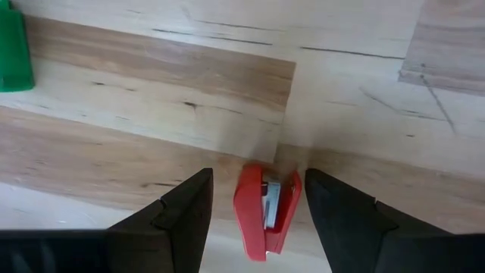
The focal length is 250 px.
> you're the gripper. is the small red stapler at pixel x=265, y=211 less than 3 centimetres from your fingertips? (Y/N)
Y
